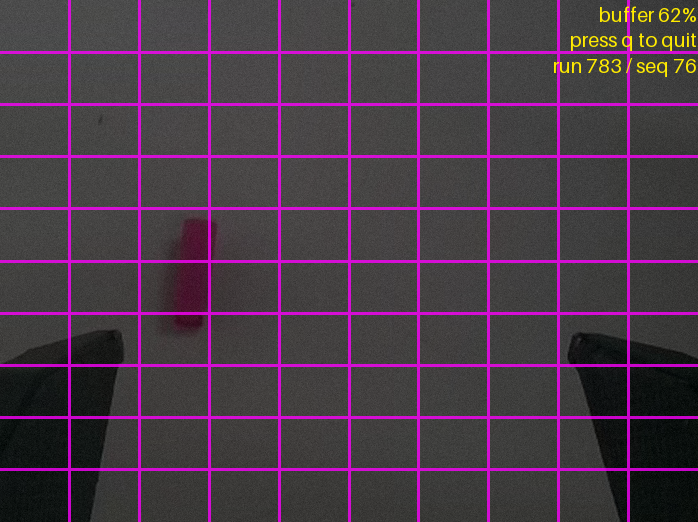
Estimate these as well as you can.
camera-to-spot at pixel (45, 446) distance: 68 mm
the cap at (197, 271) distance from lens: 177 mm
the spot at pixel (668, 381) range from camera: 81 mm
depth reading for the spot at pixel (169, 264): 194 mm
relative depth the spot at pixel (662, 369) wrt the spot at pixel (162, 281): -106 mm
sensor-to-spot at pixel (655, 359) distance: 88 mm
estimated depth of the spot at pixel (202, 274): 178 mm
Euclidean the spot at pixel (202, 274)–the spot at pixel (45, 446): 111 mm
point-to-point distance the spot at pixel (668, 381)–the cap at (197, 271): 125 mm
